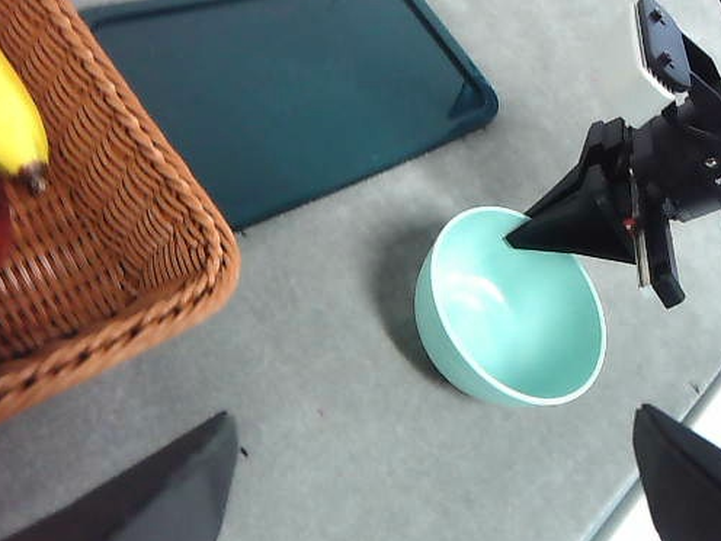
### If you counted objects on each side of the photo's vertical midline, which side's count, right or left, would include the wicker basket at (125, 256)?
left

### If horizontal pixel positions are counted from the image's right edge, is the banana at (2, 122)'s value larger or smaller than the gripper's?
larger

